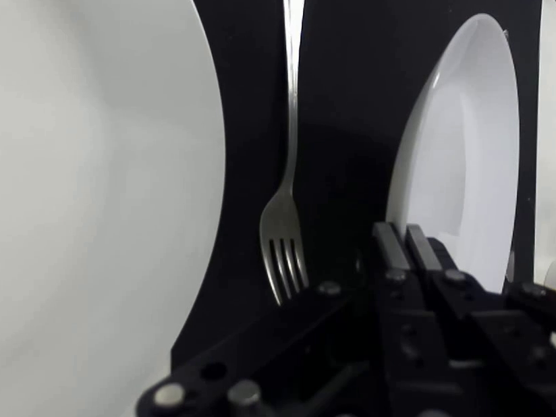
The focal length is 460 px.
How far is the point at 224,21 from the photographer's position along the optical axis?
0.203m

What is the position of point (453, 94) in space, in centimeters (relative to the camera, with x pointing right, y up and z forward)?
(9.5, 6.2, 24.3)

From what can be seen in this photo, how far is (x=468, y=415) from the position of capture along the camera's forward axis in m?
0.071

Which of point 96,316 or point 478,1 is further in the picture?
point 478,1

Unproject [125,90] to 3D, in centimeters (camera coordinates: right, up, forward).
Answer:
(-5.3, 4.1, 16.3)

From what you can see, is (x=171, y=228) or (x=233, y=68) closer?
(x=171, y=228)

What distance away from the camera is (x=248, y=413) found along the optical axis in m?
0.086

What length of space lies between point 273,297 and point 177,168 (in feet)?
0.280

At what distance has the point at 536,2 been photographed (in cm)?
41.4

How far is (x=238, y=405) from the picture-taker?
8.5 cm

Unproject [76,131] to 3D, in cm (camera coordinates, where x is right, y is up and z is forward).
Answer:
(-6.8, 2.6, 16.0)

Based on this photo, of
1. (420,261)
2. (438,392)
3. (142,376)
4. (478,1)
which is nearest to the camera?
(438,392)

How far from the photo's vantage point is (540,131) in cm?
43.2

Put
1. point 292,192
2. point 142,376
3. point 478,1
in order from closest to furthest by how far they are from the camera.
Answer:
point 142,376
point 292,192
point 478,1

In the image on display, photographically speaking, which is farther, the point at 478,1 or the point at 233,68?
the point at 478,1

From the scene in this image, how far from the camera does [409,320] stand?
0.321 ft

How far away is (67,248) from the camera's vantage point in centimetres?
15.9

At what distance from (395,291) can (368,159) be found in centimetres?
16.1

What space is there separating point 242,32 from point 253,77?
0.020m

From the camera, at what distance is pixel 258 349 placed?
99 millimetres

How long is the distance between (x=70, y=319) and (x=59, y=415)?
29mm

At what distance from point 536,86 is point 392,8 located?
22.6 cm

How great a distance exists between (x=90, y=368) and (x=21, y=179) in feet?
0.211
